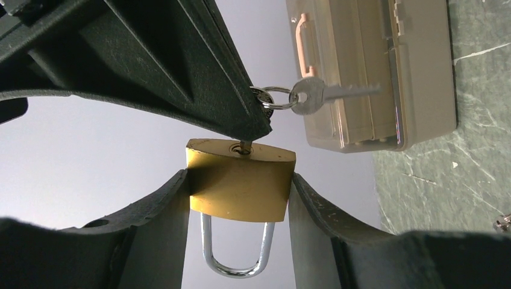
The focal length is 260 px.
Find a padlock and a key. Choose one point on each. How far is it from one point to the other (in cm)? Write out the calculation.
Padlock: at (240, 182), depth ≈ 13.3 cm
Key: at (322, 94), depth ≈ 12.0 cm
Gap across the image ≈ 5.7 cm
Depth gap = 13.3 - 12.0 = 1.3 cm
Straight-line distance = sqrt(gap across the image^2 + depth gap^2) = sqrt(5.7^2 + 1.3^2) = 5.8 cm
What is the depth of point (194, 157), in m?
0.133
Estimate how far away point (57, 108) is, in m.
0.638
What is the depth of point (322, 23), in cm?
42.9
